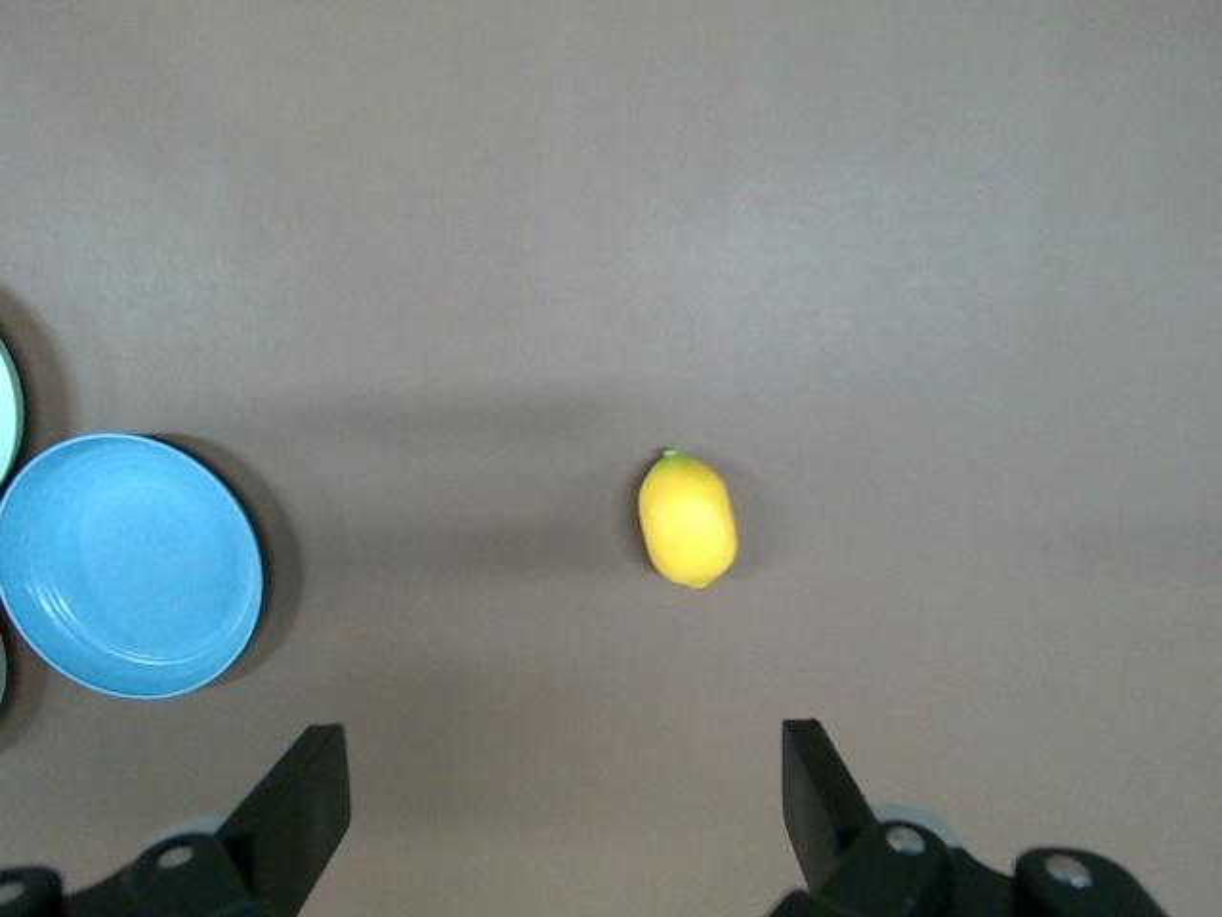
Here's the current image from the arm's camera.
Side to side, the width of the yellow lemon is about 6.1cm.
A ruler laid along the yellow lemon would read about 9.3cm.
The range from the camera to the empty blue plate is 53.7cm.
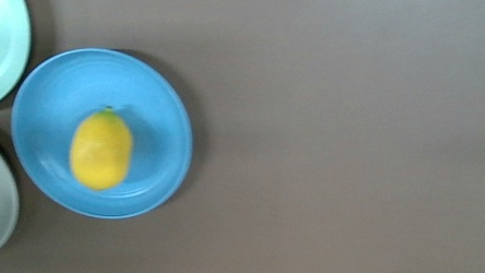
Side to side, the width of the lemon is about 6.0cm.
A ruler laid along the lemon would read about 8.5cm.
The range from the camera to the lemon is 43.1cm.
